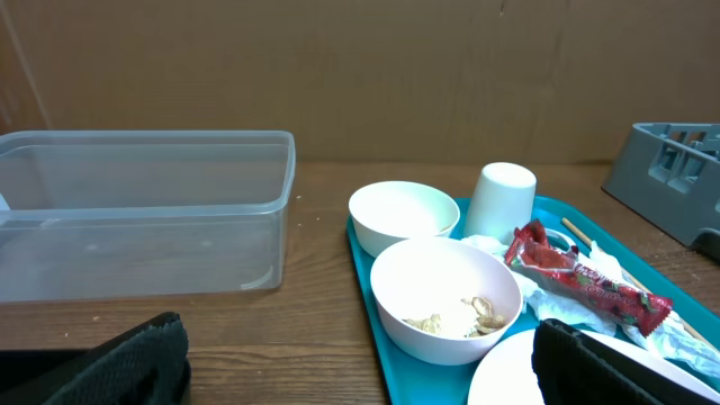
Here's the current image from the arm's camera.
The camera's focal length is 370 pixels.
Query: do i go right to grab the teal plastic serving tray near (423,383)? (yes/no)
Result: yes
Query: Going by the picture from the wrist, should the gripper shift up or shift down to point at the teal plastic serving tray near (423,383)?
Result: down
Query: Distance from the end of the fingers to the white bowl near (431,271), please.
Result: approx. 257 mm
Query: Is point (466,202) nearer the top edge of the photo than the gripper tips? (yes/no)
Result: yes
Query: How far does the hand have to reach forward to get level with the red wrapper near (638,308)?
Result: approx. 146 mm
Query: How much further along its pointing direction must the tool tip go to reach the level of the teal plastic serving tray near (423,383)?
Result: approx. 109 mm
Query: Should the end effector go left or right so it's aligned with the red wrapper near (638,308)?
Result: right
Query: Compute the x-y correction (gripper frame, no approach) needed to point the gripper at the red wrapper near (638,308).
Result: 215 mm right and 124 mm down
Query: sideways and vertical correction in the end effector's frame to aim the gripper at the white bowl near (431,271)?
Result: 66 mm right and 135 mm down
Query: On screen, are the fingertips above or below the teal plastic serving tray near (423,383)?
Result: above
